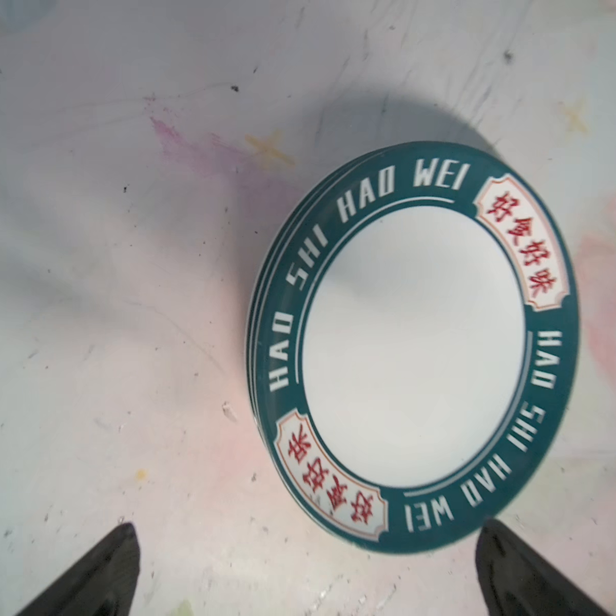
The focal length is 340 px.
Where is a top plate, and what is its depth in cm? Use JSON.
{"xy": [412, 328], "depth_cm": 18.6}
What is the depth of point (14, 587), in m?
0.144
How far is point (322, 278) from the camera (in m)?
0.150
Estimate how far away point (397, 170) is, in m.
0.148
